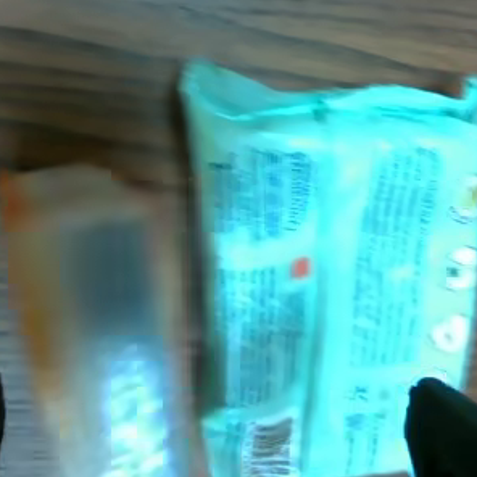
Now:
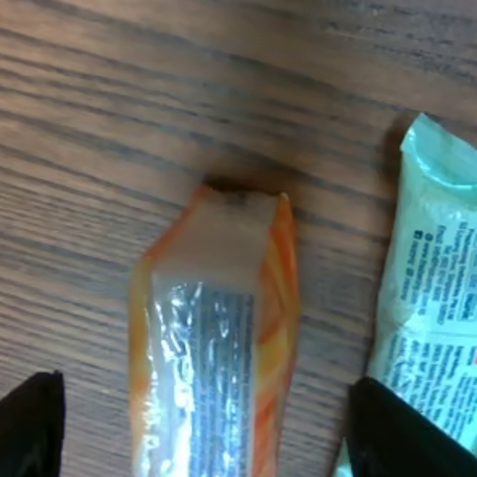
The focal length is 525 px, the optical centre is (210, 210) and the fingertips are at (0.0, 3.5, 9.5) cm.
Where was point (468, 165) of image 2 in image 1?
[243, 94]
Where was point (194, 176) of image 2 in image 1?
out of view
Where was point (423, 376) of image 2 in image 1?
[247, 301]
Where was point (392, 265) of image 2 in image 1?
[199, 205]
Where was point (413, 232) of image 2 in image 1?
[210, 166]
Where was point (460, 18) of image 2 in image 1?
out of view
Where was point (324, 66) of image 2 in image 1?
[99, 29]
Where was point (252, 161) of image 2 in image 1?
[44, 136]
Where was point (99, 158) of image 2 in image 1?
out of view
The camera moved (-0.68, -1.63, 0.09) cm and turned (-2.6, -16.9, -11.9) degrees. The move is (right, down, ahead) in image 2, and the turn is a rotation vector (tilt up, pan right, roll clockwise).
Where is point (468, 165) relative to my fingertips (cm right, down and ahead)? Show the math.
In image 1: (243, 94)
Lens distortion: small
Without the rotation = (243, 94) rotated by (2.6, 16.9, 11.9) degrees = (435, 86)
Parallax in y = 86 - 165 = -79 px
Pixels from centre = 86 - 210 = -124 px
Depth = (focal length * move down - pixels from centre * move ahead) / parallax = (525 * (-1.63) - (-124) * 0.09) / (-79) = (-855.75 - (-11.16)) / (-79) = -844.59 / (-79) = 10.7 cm
Right of the camera = (x - centre x) * depth / focal length = (468 - 210) * 10.7 / 525 = 5.3 cm
Down from the camera = (y - centre y) * depth / focal length = (165 - 210) * 10.7 / 525 = -0.9 cm
Offset = (right, down, depth) - fingertips = (5.3, -0.9, 10.7) - (0.0, 3.5, 9.5) = (5.3, -4.4, 1.2) cm
Between the fingers? no
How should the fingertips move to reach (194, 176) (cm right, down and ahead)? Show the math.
In image 1: out of view, so can't triangulate
Depth by eye ~ 13.8 cm
Right of the camera = (x - centre x) * depth / focal length = (194 - 210) * 13.8 / 525 = -0.4 cm
Down from the camera = (y - centre y) * depth / focal length = (176 - 210) * 13.8 / 525 = -0.9 cm
Offset = (right, down, depth) - fingertips = (-0.4, -0.9, 13.8) - (0.0, 3.5, 9.5) = (-0.4, -4.4, 4.3) cm
Between the fingers? no
